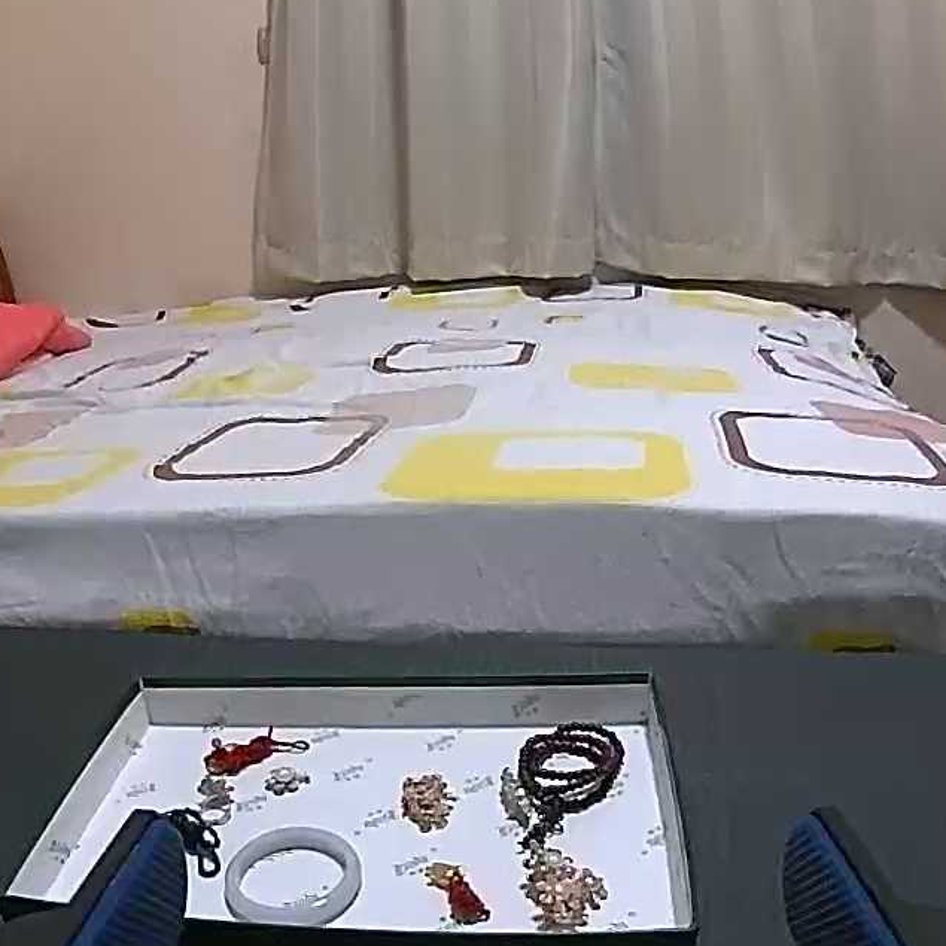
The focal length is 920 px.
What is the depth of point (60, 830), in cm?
45.1
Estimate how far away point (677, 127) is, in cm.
175.4
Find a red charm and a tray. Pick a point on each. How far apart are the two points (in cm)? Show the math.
Red charm: pixel (251, 751), depth ≈ 53.4 cm
Tray: pixel (367, 738), depth ≈ 55.3 cm
Gap in the image plane ≈ 6.9 cm
Depth gap = 55.3 - 53.4 = 1.9 cm
Distance = sqrt(gap in the image plane^2 + depth gap^2) = sqrt(6.9^2 + 1.9^2) = 7.2 cm
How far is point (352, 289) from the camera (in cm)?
205.5
